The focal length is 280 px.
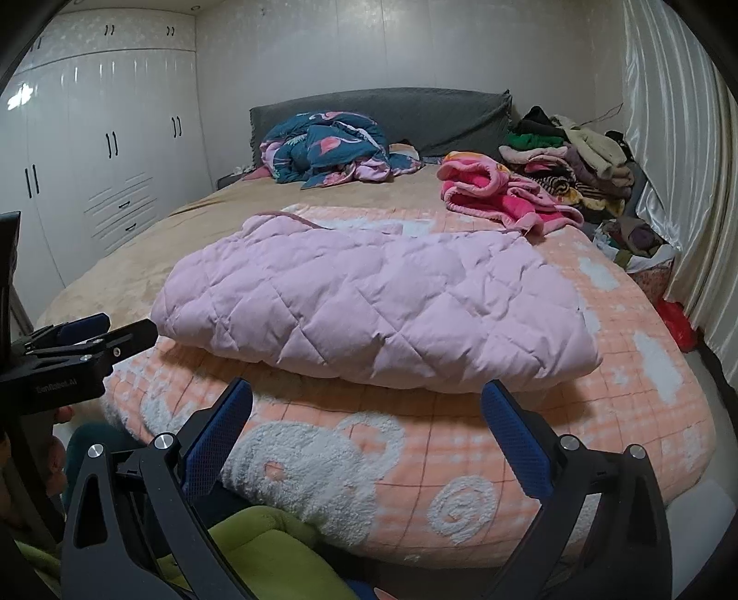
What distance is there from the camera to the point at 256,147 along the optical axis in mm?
2077

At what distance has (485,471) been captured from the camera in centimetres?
21.5

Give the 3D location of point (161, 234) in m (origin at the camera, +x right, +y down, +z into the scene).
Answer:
(-0.890, -0.294, 0.959)

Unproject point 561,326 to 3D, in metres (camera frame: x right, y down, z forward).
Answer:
(0.187, 0.022, 0.226)

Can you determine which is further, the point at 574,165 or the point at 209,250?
the point at 574,165

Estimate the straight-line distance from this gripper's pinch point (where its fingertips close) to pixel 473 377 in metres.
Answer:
0.140

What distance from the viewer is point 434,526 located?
19.1 cm

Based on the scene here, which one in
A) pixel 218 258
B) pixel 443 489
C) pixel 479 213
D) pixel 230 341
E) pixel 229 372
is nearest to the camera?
pixel 443 489

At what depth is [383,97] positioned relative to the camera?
1.769 metres

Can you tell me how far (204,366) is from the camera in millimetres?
336

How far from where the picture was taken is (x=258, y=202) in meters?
1.140

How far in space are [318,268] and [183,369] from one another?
0.801 ft

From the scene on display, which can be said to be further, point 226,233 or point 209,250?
point 226,233

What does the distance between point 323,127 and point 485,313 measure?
146.2cm

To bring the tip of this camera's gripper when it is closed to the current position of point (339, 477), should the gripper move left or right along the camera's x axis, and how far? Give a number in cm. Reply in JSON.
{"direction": "left", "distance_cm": 2.8}

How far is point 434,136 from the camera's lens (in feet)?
5.929

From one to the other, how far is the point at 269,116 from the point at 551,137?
2209mm

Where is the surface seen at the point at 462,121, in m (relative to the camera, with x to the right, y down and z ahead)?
(0.710, -1.350, 1.708)

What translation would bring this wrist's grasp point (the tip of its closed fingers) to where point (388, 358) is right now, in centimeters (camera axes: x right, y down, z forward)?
(1.8, 1.3, 11.9)

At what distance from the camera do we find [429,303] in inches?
10.77

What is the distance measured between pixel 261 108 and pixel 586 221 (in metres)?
2.694

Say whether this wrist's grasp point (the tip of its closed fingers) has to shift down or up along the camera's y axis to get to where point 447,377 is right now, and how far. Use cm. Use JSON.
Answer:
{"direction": "down", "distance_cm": 3.1}

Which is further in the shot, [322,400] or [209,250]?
[209,250]

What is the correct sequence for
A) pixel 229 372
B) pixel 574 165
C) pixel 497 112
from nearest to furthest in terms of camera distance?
pixel 229 372, pixel 574 165, pixel 497 112

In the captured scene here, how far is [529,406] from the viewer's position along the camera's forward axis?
0.261 meters

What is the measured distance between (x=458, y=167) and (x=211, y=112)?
9.018ft

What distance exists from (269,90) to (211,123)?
30.74 inches
